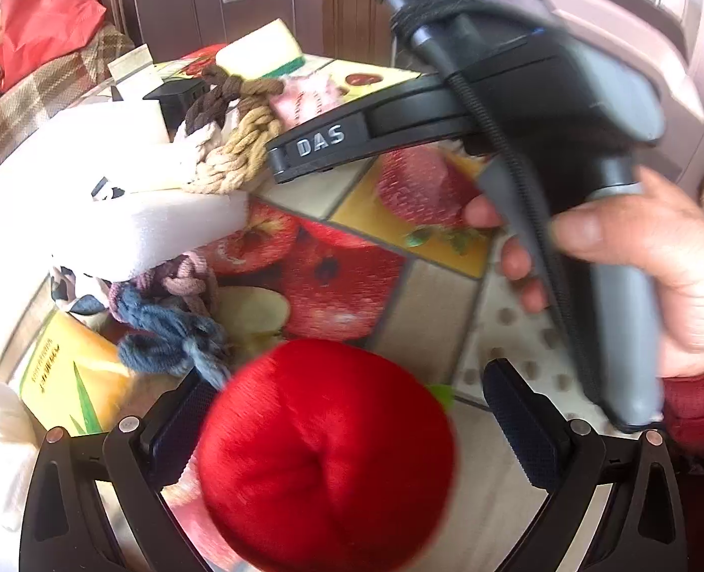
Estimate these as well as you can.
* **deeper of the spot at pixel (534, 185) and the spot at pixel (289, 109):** The spot at pixel (289, 109).
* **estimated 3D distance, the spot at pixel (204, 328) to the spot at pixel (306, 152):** 0.075 metres.
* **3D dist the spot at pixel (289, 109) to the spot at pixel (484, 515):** 0.191 metres.
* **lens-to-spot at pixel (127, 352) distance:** 0.086 metres.
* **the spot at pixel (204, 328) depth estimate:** 0.103 metres.
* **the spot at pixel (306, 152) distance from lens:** 0.106 metres.
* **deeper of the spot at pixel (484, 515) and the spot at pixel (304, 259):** The spot at pixel (304, 259).
